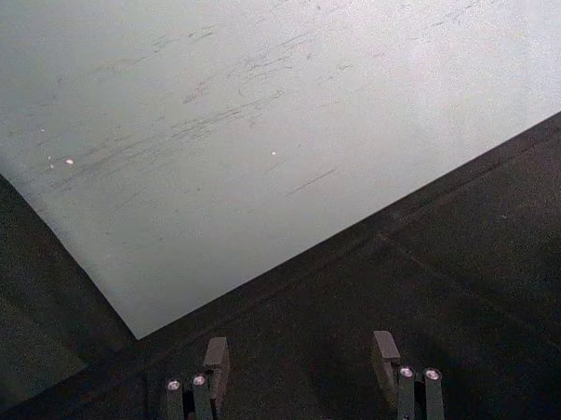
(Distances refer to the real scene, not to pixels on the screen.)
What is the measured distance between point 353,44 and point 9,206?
65.8 centimetres

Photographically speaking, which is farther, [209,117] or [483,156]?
[209,117]

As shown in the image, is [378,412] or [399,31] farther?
[399,31]

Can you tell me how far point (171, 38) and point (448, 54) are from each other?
57.7 cm

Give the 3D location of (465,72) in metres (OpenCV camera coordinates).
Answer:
(0.417, -0.311, 0.807)

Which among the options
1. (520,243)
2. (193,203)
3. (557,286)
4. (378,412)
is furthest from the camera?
(193,203)

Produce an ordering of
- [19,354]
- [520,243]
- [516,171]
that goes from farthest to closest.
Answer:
1. [19,354]
2. [516,171]
3. [520,243]

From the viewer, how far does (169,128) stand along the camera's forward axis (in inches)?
25.54

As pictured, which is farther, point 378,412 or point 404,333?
point 404,333

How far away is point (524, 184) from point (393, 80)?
1.413 feet

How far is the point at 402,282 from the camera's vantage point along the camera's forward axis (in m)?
0.35

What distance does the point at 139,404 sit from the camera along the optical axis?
1.132 ft

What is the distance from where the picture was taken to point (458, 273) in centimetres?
33.2

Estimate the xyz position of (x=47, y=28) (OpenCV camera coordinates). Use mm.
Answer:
(-350, -274, 546)

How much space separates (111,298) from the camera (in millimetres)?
717

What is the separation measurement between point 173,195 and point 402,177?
51.0 centimetres

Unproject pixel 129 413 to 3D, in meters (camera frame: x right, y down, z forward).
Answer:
(-0.138, 0.188, 0.340)

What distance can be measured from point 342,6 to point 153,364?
66.5 cm

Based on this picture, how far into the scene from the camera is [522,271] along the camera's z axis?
30.9cm

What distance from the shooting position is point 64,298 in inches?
24.37

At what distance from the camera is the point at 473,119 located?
0.86 meters

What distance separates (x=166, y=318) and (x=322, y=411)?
56.9 centimetres

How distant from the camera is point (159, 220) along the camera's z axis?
2.286ft
